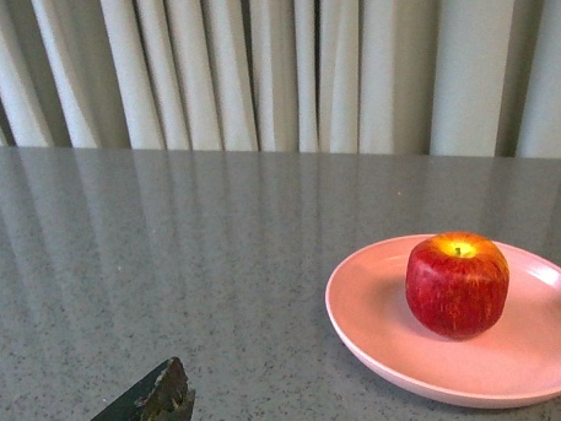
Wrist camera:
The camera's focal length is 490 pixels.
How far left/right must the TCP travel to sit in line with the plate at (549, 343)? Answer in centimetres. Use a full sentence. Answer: To line the gripper up with the plate at (549, 343), it needs to move 13.6 centimeters right.
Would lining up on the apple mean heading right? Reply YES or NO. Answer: YES
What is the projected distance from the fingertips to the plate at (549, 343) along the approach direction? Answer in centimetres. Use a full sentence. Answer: Looking down the gripper's axis, the fingertips are behind the plate at (549, 343) by 18.5 centimeters.
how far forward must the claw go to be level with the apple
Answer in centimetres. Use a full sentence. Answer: The axial distance from the jaws to the apple is 18.3 centimeters.
